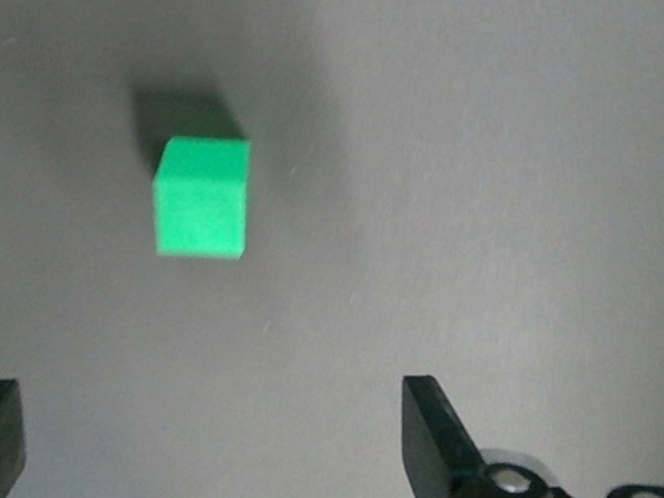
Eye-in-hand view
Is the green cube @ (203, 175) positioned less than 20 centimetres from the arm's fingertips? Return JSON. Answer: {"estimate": true}
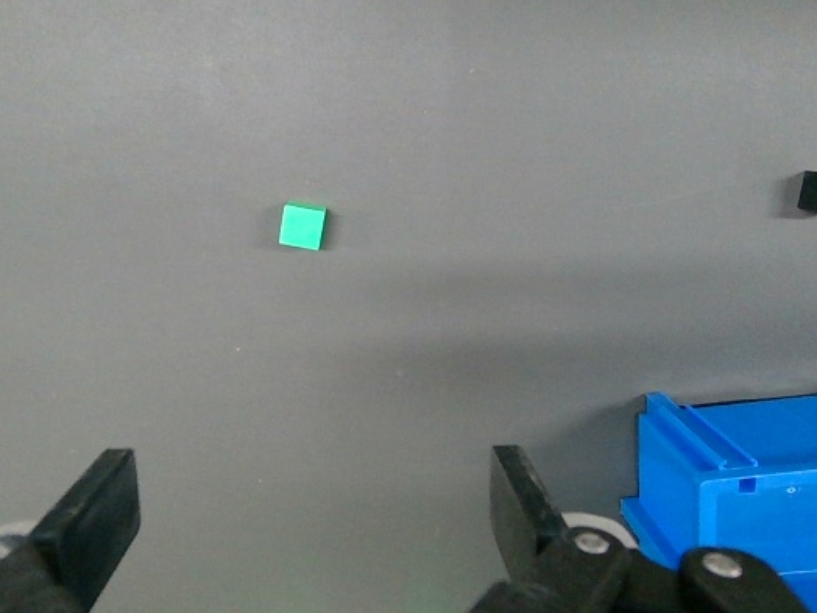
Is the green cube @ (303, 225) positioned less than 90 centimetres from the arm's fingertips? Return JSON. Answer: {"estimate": true}
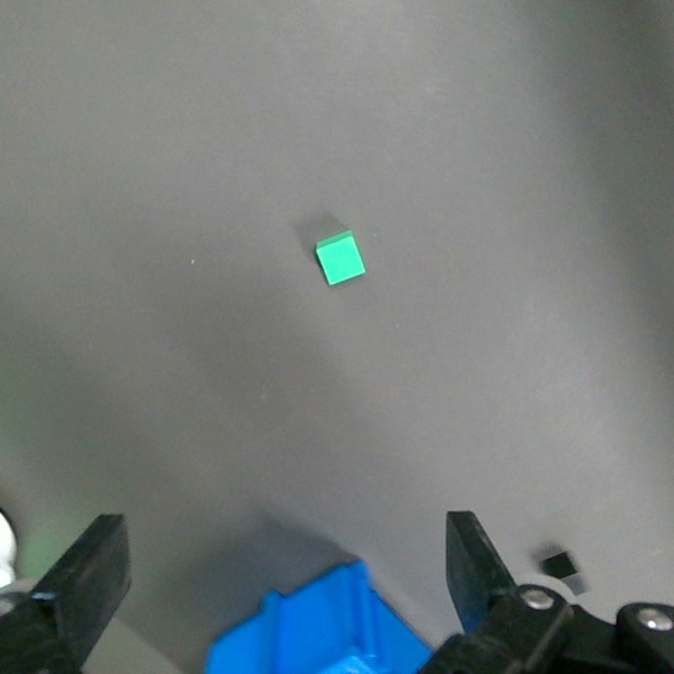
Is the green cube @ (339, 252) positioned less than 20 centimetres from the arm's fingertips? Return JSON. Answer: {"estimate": false}
